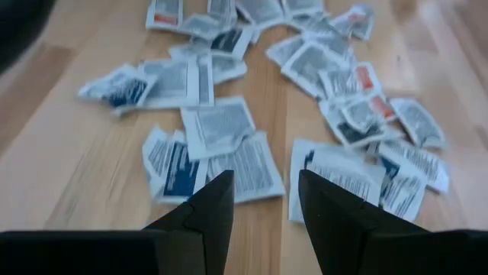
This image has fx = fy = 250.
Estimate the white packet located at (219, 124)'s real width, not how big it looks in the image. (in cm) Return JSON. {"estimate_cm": 4.9}
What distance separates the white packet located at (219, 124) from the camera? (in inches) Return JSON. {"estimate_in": 7.0}
